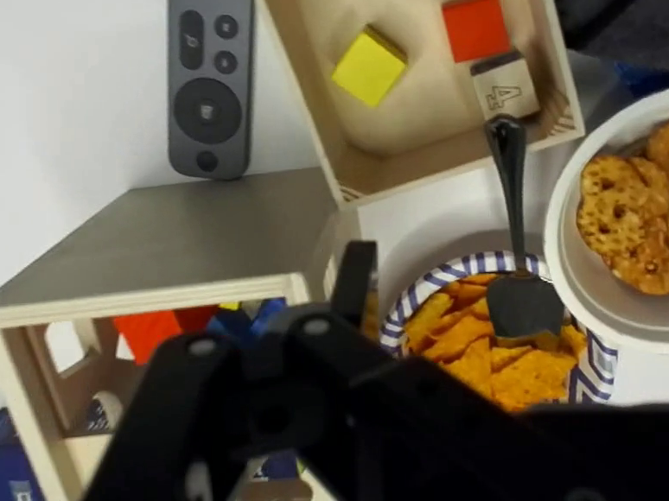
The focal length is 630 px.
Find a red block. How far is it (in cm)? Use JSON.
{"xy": [475, 28], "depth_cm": 32.6}
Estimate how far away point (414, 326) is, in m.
0.381
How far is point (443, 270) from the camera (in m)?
0.368
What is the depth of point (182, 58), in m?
0.356
